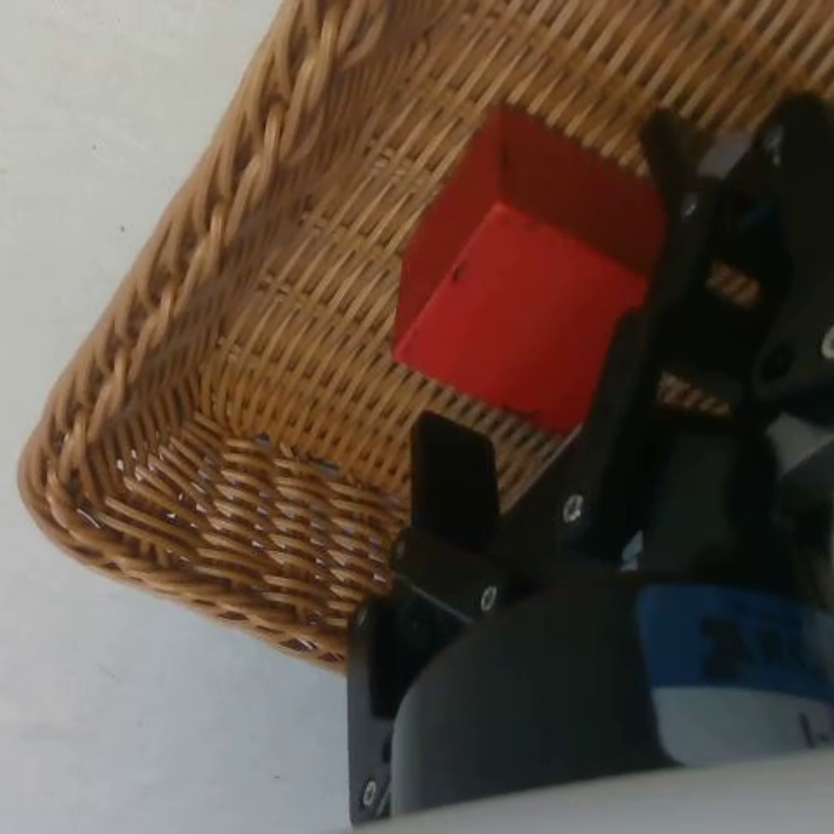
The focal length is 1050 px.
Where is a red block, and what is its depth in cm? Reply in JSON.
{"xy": [534, 251], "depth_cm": 22.4}
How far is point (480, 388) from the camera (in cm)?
25.2
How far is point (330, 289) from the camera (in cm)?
30.3
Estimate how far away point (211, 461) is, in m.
0.327
